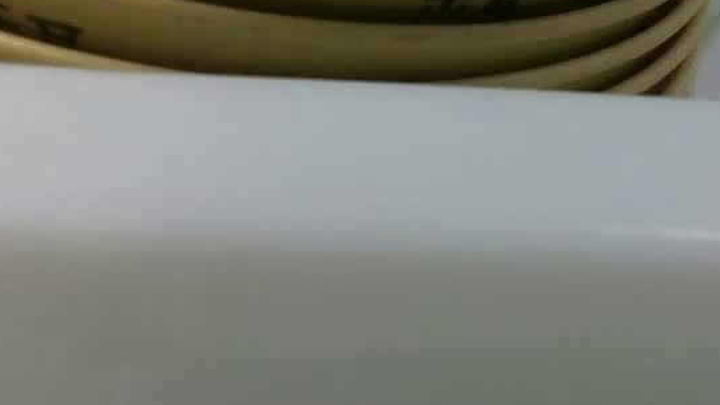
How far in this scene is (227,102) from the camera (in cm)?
14.3

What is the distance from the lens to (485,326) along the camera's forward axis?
13.9 centimetres

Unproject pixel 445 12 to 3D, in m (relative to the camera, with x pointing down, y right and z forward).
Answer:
(-0.033, 0.015, 0.211)

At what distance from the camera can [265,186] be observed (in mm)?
134

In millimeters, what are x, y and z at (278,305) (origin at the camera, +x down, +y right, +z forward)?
(12, -9, 138)

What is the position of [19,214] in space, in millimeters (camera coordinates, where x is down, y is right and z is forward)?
(1, -36, 132)

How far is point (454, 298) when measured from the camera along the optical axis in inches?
5.31

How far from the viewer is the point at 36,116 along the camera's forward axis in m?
0.141

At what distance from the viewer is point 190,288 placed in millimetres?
136

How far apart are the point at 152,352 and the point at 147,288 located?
0.012m

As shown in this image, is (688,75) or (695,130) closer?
(695,130)

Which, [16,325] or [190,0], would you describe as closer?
[16,325]

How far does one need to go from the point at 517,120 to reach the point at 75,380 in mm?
63

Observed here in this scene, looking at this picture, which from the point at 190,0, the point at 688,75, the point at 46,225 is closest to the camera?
the point at 46,225

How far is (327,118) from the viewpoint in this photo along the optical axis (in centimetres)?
14.2

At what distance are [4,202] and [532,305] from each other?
58 mm

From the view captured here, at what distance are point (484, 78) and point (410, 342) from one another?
0.295ft

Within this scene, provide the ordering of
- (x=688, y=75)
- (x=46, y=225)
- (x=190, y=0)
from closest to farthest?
(x=46, y=225)
(x=190, y=0)
(x=688, y=75)

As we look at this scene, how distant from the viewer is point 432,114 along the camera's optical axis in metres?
0.143

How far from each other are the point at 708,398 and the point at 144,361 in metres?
0.070

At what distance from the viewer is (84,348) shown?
14.6cm

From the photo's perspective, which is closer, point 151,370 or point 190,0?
point 151,370
